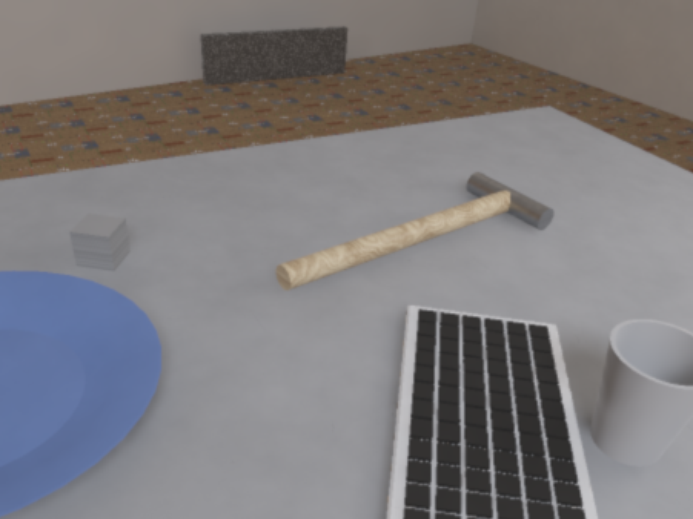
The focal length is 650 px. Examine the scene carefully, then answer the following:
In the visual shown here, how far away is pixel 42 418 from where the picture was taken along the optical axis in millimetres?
440

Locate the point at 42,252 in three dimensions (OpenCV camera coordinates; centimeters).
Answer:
(-29.0, -0.5, 62.5)

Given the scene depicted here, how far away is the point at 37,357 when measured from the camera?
0.493 metres

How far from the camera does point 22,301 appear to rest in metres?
0.537

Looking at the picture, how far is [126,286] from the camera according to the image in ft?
1.926

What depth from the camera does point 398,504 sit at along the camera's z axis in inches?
15.25

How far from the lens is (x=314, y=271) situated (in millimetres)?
598

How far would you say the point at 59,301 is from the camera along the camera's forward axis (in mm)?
537

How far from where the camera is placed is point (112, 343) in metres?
0.500

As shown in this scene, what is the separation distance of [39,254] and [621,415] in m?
0.526

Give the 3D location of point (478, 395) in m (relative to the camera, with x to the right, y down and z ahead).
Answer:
(0.098, 0.101, 0.471)

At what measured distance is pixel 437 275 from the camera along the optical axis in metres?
0.639

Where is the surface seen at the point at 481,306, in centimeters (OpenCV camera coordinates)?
(12.6, 4.4, 59.9)
